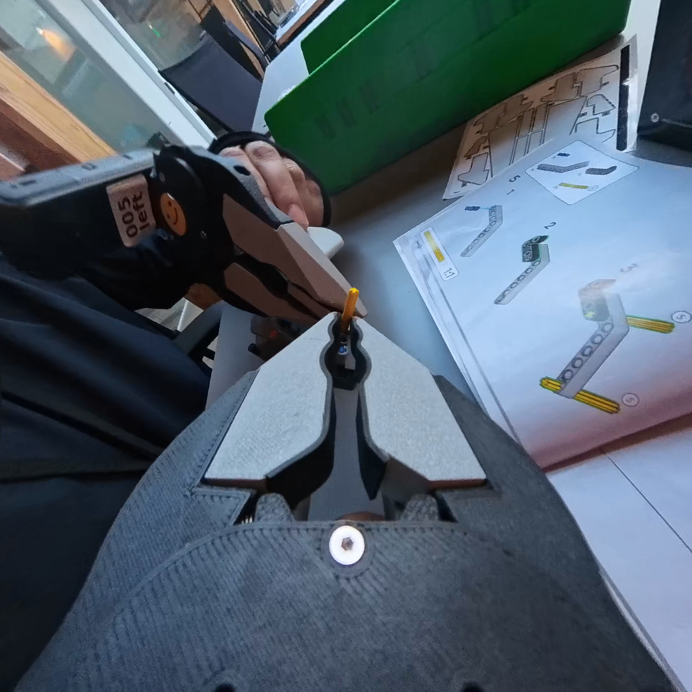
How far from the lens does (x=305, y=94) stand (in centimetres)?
25.0

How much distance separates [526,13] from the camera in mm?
207

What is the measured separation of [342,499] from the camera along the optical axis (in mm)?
157

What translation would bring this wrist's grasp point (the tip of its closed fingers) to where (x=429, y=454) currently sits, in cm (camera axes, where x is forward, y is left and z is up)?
(-8.3, -2.0, -4.0)

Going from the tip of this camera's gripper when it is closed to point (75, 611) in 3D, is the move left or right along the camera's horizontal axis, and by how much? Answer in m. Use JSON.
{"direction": "left", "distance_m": 0.042}

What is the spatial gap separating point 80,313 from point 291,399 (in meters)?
0.318

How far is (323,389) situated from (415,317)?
119 millimetres

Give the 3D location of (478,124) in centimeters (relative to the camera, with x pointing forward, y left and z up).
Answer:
(25.8, -11.8, 19.7)

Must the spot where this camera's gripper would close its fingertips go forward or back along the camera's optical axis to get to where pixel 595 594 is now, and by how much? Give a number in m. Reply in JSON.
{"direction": "back", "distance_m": 0.105}

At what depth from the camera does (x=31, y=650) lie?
0.180 metres

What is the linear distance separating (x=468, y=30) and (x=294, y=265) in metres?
0.231

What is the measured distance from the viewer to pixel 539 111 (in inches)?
8.77

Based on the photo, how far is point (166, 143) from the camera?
3.758 m

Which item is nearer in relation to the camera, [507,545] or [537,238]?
[507,545]

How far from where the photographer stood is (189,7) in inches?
154.16

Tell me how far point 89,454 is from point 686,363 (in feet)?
1.194

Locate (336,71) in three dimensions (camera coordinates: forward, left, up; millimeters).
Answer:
(237, 7, 224)

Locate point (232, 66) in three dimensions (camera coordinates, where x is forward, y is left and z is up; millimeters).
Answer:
(1164, 456, 1119)

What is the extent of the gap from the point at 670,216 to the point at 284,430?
179mm

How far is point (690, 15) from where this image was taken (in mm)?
119

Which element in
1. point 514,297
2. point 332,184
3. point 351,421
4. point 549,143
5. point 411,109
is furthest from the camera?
point 332,184

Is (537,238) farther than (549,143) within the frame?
No

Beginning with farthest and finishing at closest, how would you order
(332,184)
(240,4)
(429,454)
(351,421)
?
1. (240,4)
2. (332,184)
3. (351,421)
4. (429,454)

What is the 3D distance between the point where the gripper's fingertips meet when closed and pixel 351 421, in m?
0.066

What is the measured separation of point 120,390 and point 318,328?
0.868 feet

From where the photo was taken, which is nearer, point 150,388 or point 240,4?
point 150,388

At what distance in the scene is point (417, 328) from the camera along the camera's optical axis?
186mm
